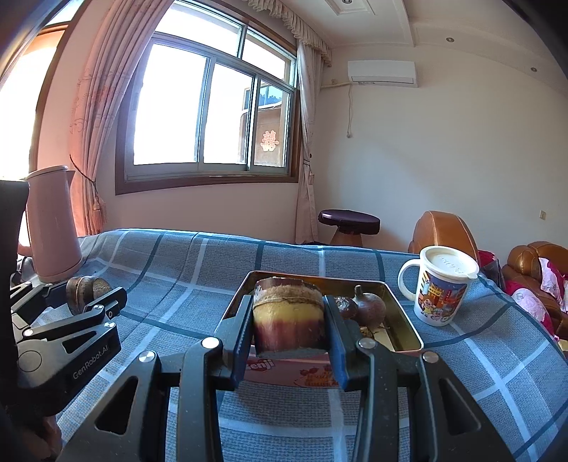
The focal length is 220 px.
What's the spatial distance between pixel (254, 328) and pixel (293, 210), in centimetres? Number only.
235.8
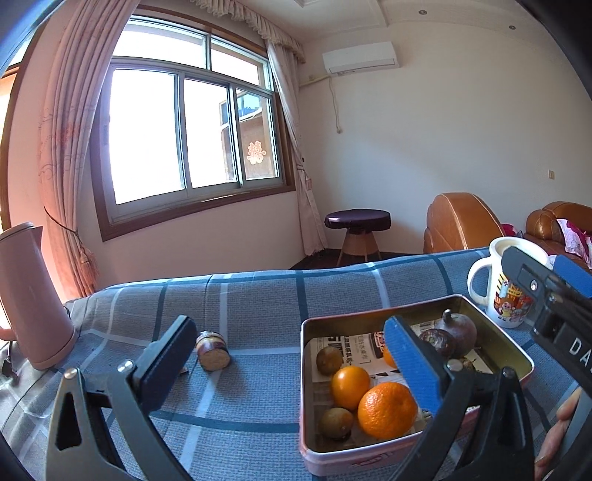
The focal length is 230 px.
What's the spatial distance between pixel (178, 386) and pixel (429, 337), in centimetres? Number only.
25.9
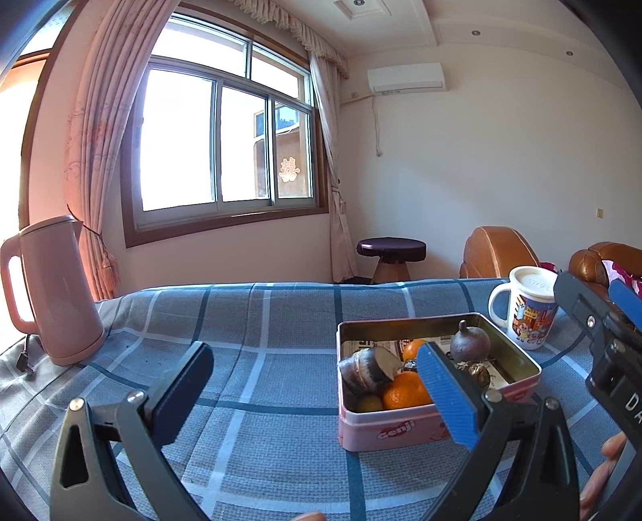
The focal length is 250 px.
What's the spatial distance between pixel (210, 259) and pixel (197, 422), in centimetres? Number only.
125.4
